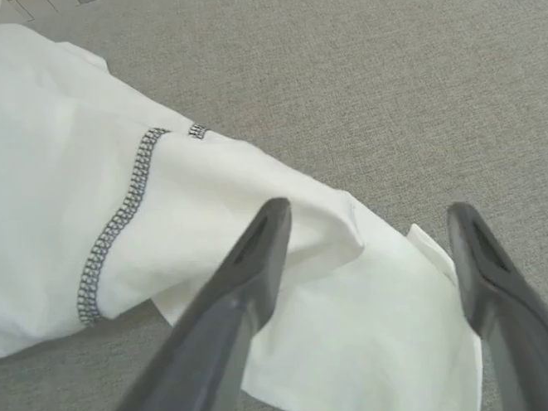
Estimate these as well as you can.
point <114, 334> compared to point <441, 15>, nearer - Point <114, 334>
spatial distance point <114, 334> to point <419, 12> - 25.3 cm
closest to lens, point <529, 9> or point <113, 45> - Point <529, 9>
Euclidean distance point <529, 9> to point <441, 15> - 5.8 cm
point <419, 12> z distance from camera - 25.1 cm
proximity winner point <502, 149> vs point <484, 13> - Point <502, 149>
